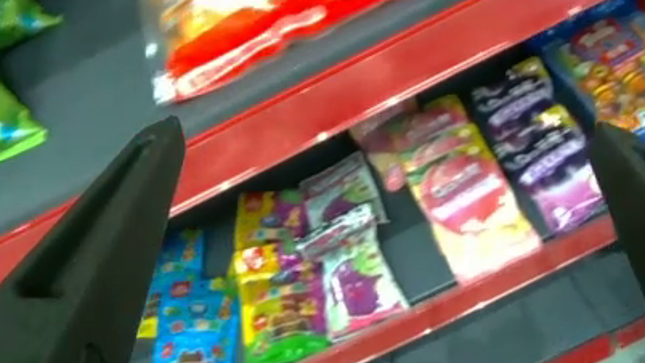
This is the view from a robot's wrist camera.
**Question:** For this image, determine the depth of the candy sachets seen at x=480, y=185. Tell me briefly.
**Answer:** Close to 673 mm.

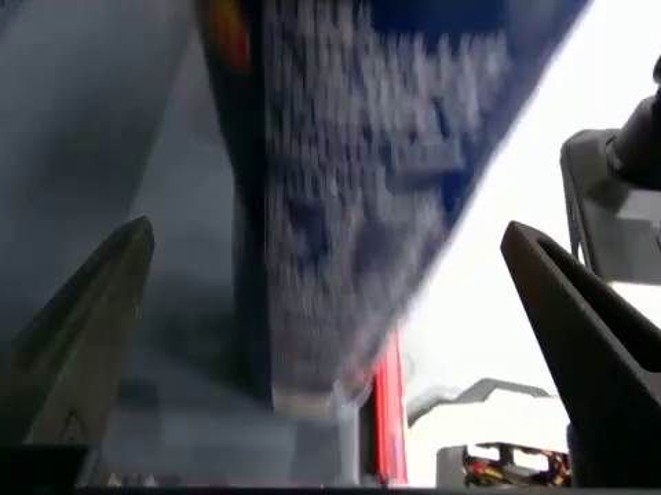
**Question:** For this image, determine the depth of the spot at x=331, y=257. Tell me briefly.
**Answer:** Close to 117 mm.

